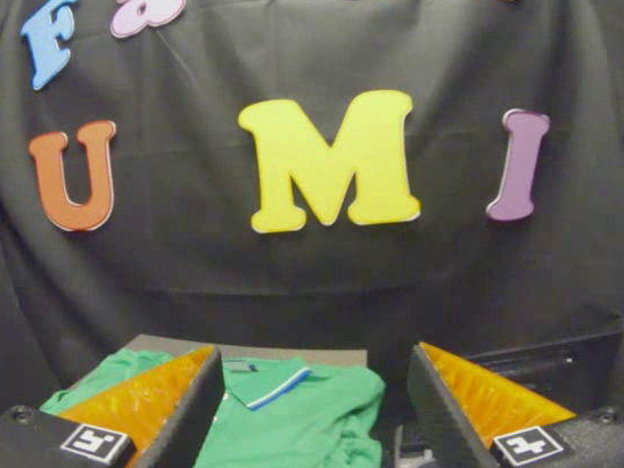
Prompt: depth from camera for the green polo shirt at [287, 444]
Give it in inches.
Response: around 11.5 inches

Prompt: Estimate how far point [302, 67] lies from the green polo shirt at [287, 444] in the physical scene. Give it in inches.
Response: around 28.9 inches

Prompt: Along the viewing direction, how far away is point [502, 169]? Give it in inches.
Response: around 28.7 inches

Prompt: Camera-to-point [239, 106] range? Give it in inches.
Response: around 27.9 inches

Prompt: From the camera's point of view, is point [409, 60] more than 40 inches away?
Response: no

Prompt: Say the depth of point [584, 252]. Give it in inches.
Response: around 28.6 inches

